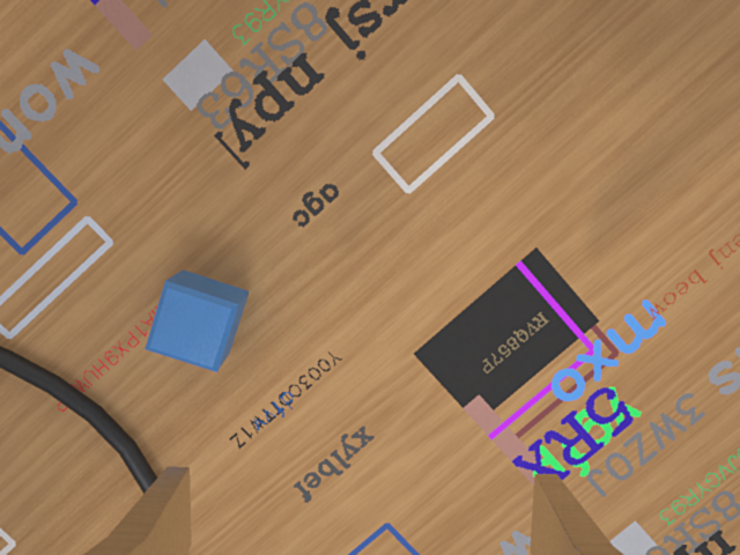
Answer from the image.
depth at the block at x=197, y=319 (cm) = 19.2
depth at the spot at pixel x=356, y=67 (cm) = 20.4
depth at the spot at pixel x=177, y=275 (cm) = 20.1
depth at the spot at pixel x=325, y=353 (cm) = 21.8
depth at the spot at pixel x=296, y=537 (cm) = 22.8
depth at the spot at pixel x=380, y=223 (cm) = 21.2
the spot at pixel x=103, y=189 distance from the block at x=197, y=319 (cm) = 5.3
